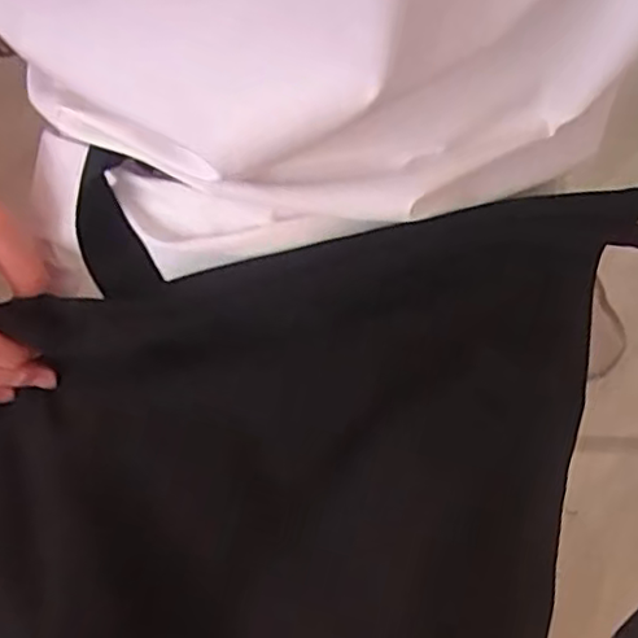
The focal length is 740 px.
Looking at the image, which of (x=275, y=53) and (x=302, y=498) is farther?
(x=302, y=498)

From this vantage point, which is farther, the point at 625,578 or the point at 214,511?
the point at 625,578

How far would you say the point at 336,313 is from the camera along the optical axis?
38.0 cm

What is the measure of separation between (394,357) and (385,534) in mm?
90

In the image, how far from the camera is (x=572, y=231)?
0.414 metres

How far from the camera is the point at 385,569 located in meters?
0.359

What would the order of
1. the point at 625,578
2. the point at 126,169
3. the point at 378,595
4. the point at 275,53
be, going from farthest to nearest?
the point at 625,578 → the point at 126,169 → the point at 378,595 → the point at 275,53

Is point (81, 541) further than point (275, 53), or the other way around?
point (81, 541)

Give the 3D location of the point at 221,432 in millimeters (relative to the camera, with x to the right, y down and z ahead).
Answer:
(-51, 60, 381)

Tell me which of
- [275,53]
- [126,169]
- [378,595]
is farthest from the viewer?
[126,169]

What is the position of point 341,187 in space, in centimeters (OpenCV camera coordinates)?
(1.1, -6.0, 36.7)

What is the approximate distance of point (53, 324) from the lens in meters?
0.386

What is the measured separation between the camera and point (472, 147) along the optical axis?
37.1cm

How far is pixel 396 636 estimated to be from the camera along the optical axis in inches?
13.58

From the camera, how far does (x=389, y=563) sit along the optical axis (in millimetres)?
360

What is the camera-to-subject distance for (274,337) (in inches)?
15.09

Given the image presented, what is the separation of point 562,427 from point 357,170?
0.187 meters

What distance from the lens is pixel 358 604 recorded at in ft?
1.162

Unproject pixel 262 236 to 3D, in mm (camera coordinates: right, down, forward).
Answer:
(-28, -38, 377)

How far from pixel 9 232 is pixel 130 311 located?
9.0 centimetres

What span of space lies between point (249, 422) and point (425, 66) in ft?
0.604

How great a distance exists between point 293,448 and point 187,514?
6.5 cm

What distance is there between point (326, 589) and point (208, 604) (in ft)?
0.200
